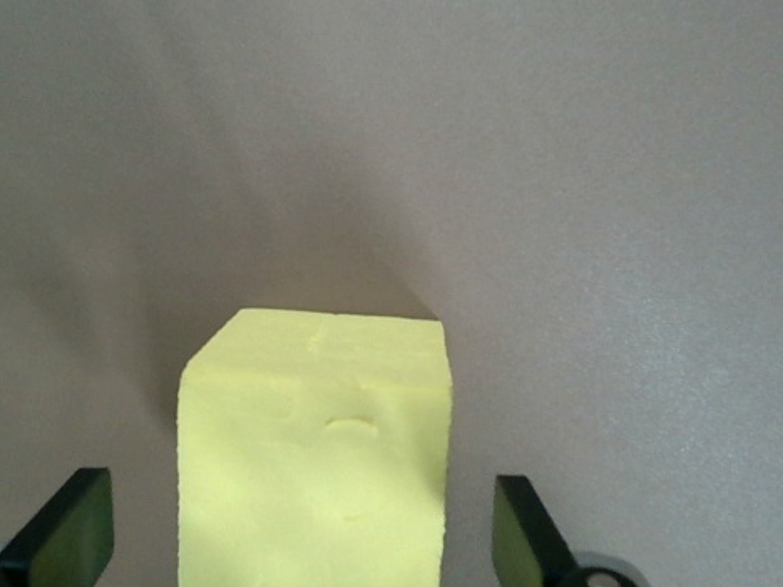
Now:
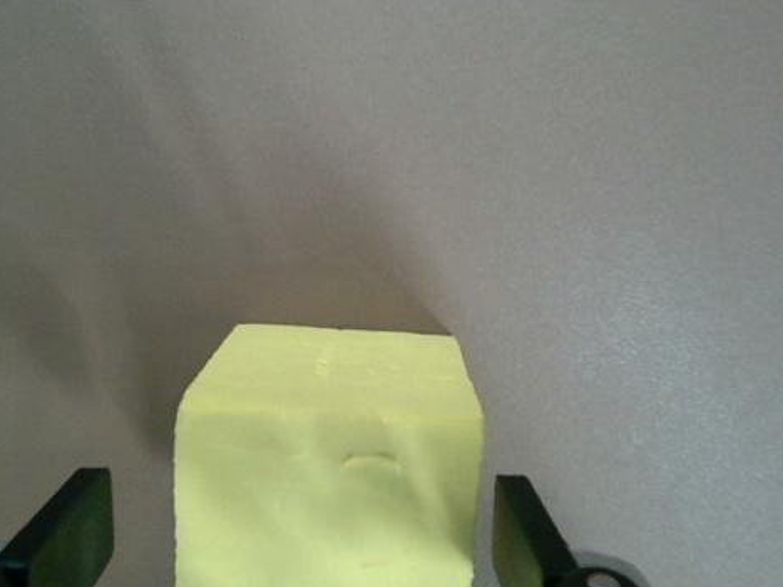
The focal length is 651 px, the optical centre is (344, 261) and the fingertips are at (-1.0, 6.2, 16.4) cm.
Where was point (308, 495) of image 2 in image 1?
[295, 454]
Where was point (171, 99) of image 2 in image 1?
[184, 102]
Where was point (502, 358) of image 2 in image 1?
[485, 342]
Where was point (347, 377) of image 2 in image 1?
[334, 352]
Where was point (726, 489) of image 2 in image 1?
[700, 468]
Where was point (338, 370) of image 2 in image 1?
[328, 347]
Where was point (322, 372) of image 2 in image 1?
[312, 348]
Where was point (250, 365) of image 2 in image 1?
[248, 341]
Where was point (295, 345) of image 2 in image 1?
[291, 326]
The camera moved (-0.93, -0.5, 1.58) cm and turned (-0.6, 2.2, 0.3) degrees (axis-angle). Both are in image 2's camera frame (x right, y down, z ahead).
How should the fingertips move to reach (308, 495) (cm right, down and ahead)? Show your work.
Match in image 1: (295, 454)
Lens distortion: small
Corrected for the turn = (295, 454) rotated by (0.6, -2.2, -0.3) degrees = (271, 448)
Parallax in y = 448 - 495 = -47 px
Pixels from centre = 448 - 261 = 187 px
Depth = (focal length × move down - pixels from centre × move ahead) / parallax = (651 × (-0.5) - 187 × 1.58) / (-47) = (-325.5 - 295.46) / (-47) = -620.96 / (-47) = 13.2 cm
Right of the camera = (x - centre x) × depth / focal length = (308 - 344) × 13.2 / 651 = -0.7 cm
Down from the camera = (y - centre y) × depth / focal length = (495 - 261) × 13.2 / 651 = 4.7 cm
Offset = (right, down, depth) - fingertips = (-0.7, 4.7, 13.2) - (-1.0, 6.2, 16.4) = (0.3, -1.5, -3.2) cm
Between the fingers? maybe
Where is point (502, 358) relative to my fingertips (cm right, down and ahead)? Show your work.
Match in image 1: (485, 342)
Lens distortion: small
Corrected for the turn = (485, 342) rotated by (0.6, -2.2, -0.3) degrees = (459, 334)
Parallax in x = 459 - 502 = -43 px
Pixels from centre = 459 - 344 = 115 px
Depth = (focal length × move right - pixels from centre × move ahead) / parallax = (651 × (-0.93) - 115 × 1.58) / (-43) = (-605.43 - 181.7) / (-43) = -787.13 / (-43) = 18.3 cm
Right of the camera = (x - centre x) × depth / focal length = (502 - 344) × 18.3 / 651 = 4.4 cm
Down from the camera = (y - centre y) × depth / focal length = (358 - 261) × 18.3 / 651 = 2.7 cm
Offset = (right, down, depth) - fingertips = (4.4, 2.7, 18.3) - (-1.0, 6.2, 16.4) = (5.4, -3.5, 1.9) cm
Between the fingers? no
